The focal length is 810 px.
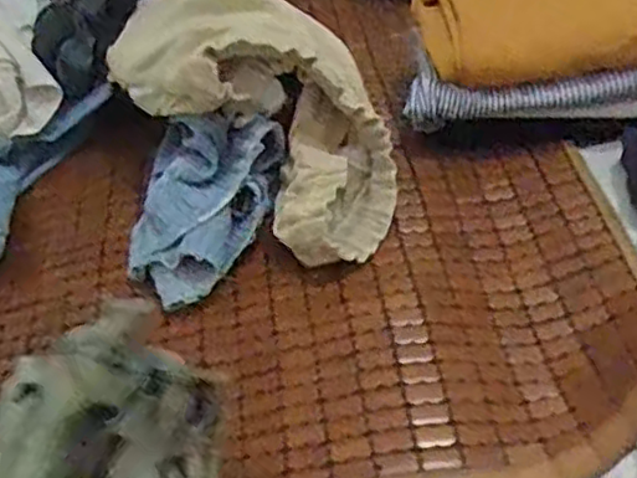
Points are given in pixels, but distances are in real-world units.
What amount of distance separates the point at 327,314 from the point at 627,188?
0.921ft

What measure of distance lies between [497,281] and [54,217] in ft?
1.317

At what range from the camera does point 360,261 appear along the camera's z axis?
64.7 centimetres

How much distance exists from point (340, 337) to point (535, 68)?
0.303m

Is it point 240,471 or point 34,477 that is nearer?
point 34,477

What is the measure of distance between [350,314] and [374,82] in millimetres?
367

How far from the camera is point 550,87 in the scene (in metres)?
0.713

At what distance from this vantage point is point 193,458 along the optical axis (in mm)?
438

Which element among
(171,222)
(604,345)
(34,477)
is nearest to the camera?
(34,477)

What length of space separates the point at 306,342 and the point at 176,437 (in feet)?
0.630

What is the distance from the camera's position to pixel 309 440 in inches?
21.17

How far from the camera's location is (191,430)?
0.444 meters

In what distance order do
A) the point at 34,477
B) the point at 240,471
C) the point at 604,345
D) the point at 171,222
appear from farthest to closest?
1. the point at 171,222
2. the point at 604,345
3. the point at 240,471
4. the point at 34,477

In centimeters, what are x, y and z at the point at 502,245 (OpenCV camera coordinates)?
(15.2, 0.5, 67.4)

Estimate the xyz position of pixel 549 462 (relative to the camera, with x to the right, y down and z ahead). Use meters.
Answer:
(0.145, 0.141, 0.517)

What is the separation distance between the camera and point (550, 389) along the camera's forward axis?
22.30 inches

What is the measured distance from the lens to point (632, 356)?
0.558 meters

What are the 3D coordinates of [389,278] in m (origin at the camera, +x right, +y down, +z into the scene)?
(0.055, 0.031, 0.636)

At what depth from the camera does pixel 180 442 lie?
1.405 feet

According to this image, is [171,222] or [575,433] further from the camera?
[171,222]

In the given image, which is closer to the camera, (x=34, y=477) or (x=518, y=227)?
(x=34, y=477)

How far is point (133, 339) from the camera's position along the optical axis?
1.307ft

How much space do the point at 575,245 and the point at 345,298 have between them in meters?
0.194
